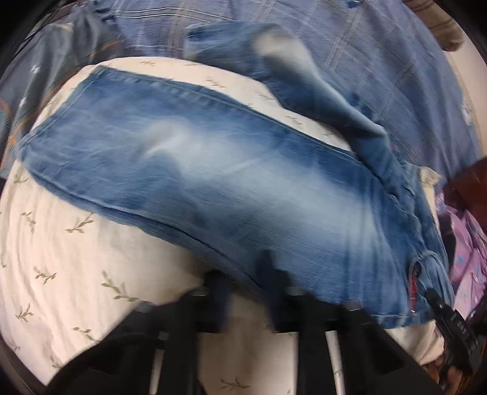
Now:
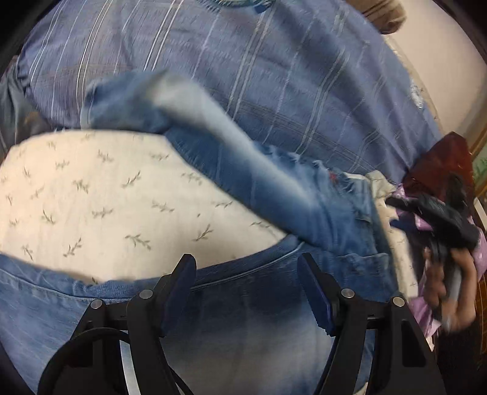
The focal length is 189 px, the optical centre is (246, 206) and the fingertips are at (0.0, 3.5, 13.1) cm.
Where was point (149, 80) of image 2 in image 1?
[260, 31]
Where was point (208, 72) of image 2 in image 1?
[308, 43]
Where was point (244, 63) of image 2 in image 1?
[337, 45]
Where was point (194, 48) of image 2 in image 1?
[296, 21]
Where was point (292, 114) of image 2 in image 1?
[368, 99]
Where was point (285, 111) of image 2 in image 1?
[363, 94]
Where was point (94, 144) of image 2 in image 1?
[202, 70]
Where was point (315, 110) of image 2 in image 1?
[387, 100]
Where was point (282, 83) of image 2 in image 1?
[364, 70]
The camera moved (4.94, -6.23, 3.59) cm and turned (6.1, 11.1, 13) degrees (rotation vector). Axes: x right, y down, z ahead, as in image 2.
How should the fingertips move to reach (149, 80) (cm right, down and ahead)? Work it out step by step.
In image 1: (260, 31)
Lens distortion: too large to triangulate
Depth ≈ 18.9 cm
Right of the camera ≈ -13.4 cm
Down from the camera ≈ -17.3 cm
Offset = (right, down, depth) - fingertips = (-13.4, -17.3, 18.9) - (0.0, 3.5, 13.1) = (-13.4, -20.8, 5.8) cm
Between the fingers? no
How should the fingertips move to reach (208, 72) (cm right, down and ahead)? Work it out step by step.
In image 1: (308, 43)
Lens distortion: too large to triangulate
Depth ≈ 20.6 cm
Right of the camera ≈ -5.2 cm
Down from the camera ≈ -18.4 cm
Offset = (right, down, depth) - fingertips = (-5.2, -18.4, 20.6) - (0.0, 3.5, 13.1) = (-5.2, -21.9, 7.5) cm
Between the fingers? no
